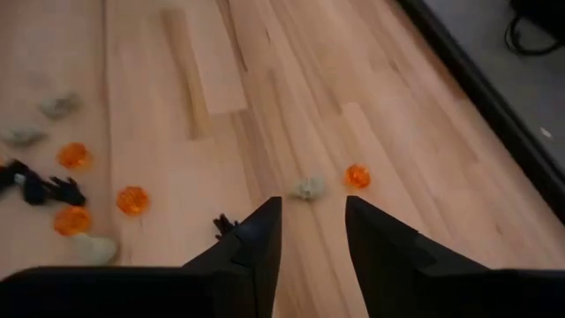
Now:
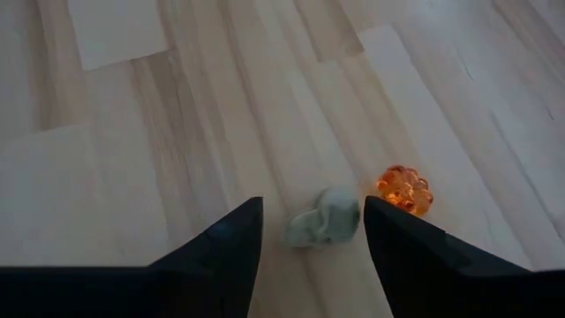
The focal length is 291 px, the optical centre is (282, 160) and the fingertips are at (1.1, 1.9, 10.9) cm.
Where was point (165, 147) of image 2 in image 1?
[247, 153]
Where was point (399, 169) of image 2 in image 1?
[356, 165]
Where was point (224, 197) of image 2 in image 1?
[275, 177]
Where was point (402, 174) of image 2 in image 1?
[356, 166]
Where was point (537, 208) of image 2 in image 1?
[423, 188]
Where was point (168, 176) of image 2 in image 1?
[249, 167]
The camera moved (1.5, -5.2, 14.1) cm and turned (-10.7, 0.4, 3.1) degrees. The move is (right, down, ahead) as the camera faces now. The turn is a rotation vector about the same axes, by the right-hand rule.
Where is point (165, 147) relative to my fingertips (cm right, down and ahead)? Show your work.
Same point in image 1: (247, 153)
Lens distortion: small
Corrected for the turn = (247, 153) rotated by (10.7, -0.4, -3.1) degrees = (242, 100)
Parallax in x = 242 − 165 = 77 px
Pixels from centre = 242 − 282 = -40 px
Depth = (focal length × move right − pixels from centre × move ahead) / parallax = (291 × 1.5 − (-40) × 14.1) / 77 = (436.5 − (-564)) / 77 = 1000.5 / 77 = 13.0 cm
Right of the camera = (x − centre x) × depth / focal length = (165 − 282) × 13.0 / 291 = -5.2 cm
Down from the camera = (y − centre y) × depth / focal length = (147 − 160) × 13.0 / 291 = -0.6 cm
From the fingertips = (right, down, depth) − fingertips = (-5.2, -0.6, 13.0) − (1.1, 1.9, 10.9) = (-6.3, -2.5, 2.1) cm
If I closed now, would that point be between the fingertips? no
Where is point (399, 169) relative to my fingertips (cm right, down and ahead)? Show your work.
Same point in image 1: (356, 165)
Lens distortion: small
Corrected for the turn = (356, 165) rotated by (10.7, -0.4, -3.1) degrees = (354, 106)
Parallax in y = 106 − 169 = -63 px
Pixels from centre = 106 − 160 = -54 px
Depth = (focal length × move down − pixels from centre × move ahead) / parallax = (291 × (-5.2) − (-54) × 14.1) / (-63) = (-1513.2 − (-761.4)) / (-63) = -751.8 / (-63) = 11.9 cm
Right of the camera = (x − centre x) × depth / focal length = (399 − 282) × 11.9 / 291 = 4.8 cm
Down from the camera = (y − centre y) × depth / focal length = (169 − 160) × 11.9 / 291 = 0.4 cm
From the fingertips = (right, down, depth) − fingertips = (4.8, 0.4, 11.9) − (1.1, 1.9, 10.9) = (3.7, -1.5, 1.0) cm
If I closed now, would that point be between the fingertips? maybe
